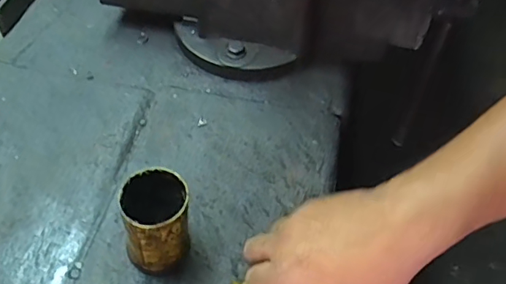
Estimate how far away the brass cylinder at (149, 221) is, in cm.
56.2
